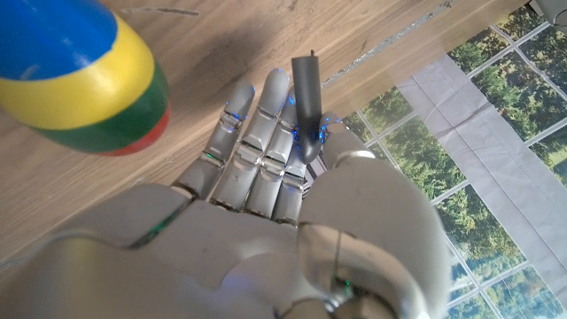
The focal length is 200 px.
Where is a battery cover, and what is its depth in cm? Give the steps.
Location: (307, 92)
Edge pixels: (296, 108), (321, 106)
Span in pixels = sqrt((321 - 296)^2 + (108 - 106)^2) = 25 px
Actual span: about 1.6 cm
Depth = focal length * actual span / span in pixels = 200 * 1.6 / 25 = 12.8 cm
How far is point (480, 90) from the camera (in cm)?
49.2
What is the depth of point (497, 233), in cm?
45.3
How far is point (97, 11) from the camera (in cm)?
7.0
